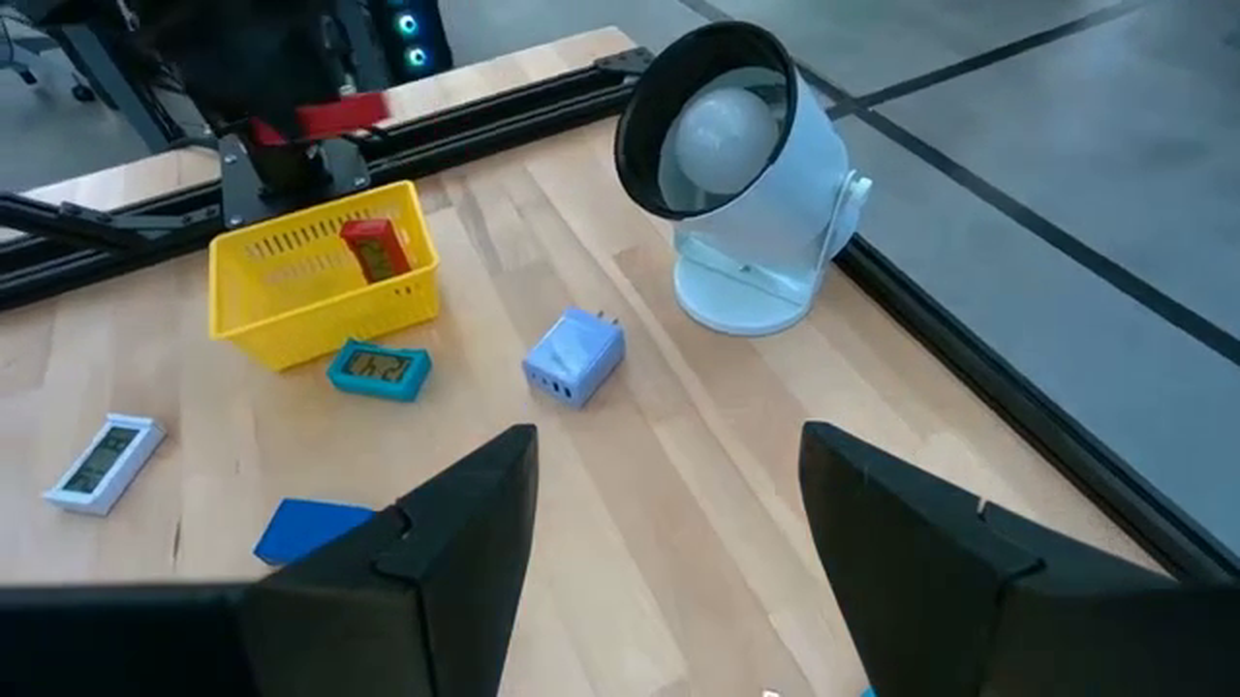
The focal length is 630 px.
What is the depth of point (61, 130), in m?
2.382
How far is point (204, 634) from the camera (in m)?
0.035
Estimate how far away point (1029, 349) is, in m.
1.460
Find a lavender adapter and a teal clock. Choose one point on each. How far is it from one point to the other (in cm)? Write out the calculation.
Lavender adapter: at (576, 357), depth ~ 40.4 cm
Teal clock: at (378, 368), depth ~ 43.2 cm
Difference across the image ~ 13.8 cm
Depth difference = 43.2 - 40.4 = 2.8 cm
Distance = sqrt(difference across the image**2 + depth difference**2) = sqrt(13.8**2 + 2.8**2) = 14.1 cm
